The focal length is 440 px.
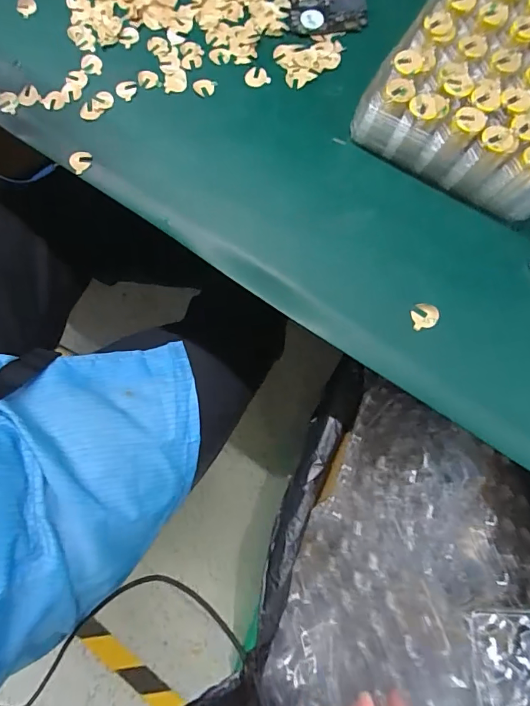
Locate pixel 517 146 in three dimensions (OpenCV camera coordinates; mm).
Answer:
(162, -136, 291)

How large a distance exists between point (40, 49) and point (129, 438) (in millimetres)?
358

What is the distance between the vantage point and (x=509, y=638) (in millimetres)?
416

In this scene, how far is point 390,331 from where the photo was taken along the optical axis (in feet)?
1.04

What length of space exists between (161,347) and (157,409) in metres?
0.07

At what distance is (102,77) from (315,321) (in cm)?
26.2

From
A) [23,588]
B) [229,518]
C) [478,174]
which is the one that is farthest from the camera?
[229,518]

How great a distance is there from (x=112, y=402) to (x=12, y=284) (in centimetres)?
22.1

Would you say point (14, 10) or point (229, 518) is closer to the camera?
point (14, 10)

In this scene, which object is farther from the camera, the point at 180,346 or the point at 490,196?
the point at 180,346

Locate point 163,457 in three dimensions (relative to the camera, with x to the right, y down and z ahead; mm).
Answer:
(-105, 100, 451)

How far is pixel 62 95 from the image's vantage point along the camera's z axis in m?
0.31

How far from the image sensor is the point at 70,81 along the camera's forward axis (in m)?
0.31

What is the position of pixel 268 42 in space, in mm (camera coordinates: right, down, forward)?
(3, -257, 332)

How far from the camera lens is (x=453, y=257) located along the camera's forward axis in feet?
1.09

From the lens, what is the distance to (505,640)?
16.34 inches

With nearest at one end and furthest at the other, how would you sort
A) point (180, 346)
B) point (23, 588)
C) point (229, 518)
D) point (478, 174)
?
point (478, 174)
point (23, 588)
point (180, 346)
point (229, 518)

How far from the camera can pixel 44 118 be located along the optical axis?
0.31 metres

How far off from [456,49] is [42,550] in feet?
1.64

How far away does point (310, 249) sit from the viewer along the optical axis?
32.5 centimetres

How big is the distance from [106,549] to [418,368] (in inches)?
12.82

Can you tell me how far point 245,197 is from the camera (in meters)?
0.32
